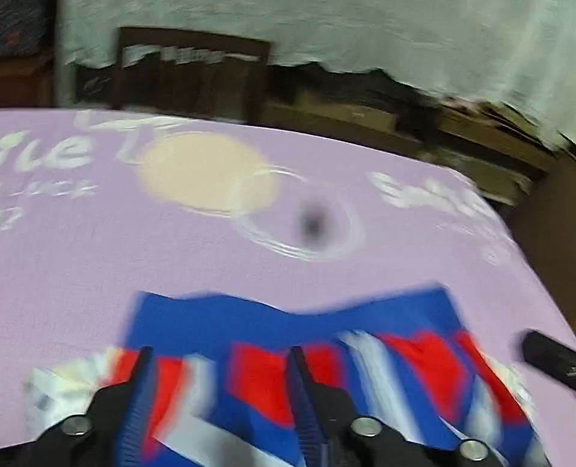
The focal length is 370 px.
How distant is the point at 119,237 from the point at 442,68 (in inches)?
45.19

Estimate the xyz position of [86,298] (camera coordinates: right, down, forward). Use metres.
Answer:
(-0.142, 0.045, 0.231)

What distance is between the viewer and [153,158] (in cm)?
38.9

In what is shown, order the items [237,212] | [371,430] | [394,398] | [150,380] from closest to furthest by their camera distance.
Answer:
[371,430], [150,380], [394,398], [237,212]

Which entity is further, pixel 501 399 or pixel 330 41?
pixel 330 41

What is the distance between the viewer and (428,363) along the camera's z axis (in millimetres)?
221

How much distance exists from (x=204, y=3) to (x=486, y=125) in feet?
3.28

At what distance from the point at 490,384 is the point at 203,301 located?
219 mm

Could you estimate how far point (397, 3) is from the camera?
0.91 metres

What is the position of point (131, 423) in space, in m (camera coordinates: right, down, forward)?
(-0.036, 0.045, 0.074)

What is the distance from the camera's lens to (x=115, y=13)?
73.1 cm

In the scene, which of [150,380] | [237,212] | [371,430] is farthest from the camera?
[237,212]

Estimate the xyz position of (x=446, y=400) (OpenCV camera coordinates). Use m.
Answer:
(0.105, 0.101, 0.203)

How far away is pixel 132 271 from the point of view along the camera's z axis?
0.27 meters

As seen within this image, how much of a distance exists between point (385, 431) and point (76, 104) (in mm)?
1160

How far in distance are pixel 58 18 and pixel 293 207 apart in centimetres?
92.4

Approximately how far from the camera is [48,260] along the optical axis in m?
0.24

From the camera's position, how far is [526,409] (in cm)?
26.1

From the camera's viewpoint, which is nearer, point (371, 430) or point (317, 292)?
point (371, 430)

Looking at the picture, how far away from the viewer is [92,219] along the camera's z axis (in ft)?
0.96

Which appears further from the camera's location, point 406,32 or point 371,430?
point 406,32

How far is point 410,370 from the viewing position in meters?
0.20

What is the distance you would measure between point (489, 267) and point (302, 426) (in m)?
0.45
